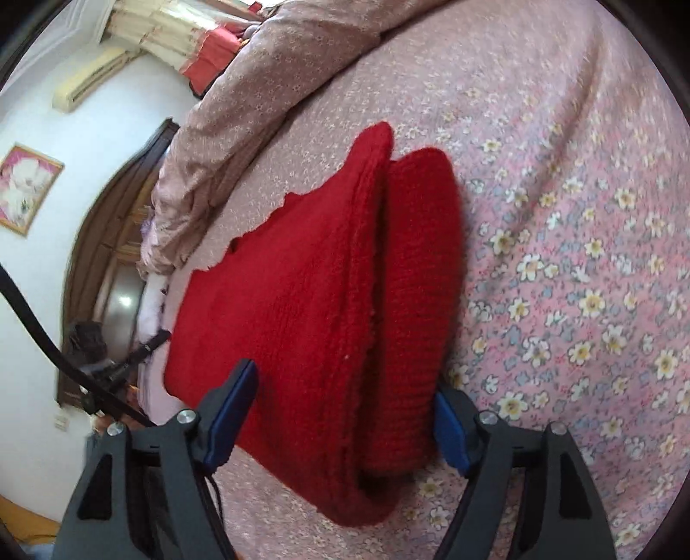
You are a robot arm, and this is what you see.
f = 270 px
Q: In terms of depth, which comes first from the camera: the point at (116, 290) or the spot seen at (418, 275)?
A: spot seen at (418, 275)
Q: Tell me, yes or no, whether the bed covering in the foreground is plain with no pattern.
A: No, it's floral
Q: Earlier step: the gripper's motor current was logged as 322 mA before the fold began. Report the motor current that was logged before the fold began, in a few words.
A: 322 mA
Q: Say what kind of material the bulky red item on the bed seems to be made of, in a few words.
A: knitted yarn fabric
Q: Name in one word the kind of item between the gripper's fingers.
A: clothing
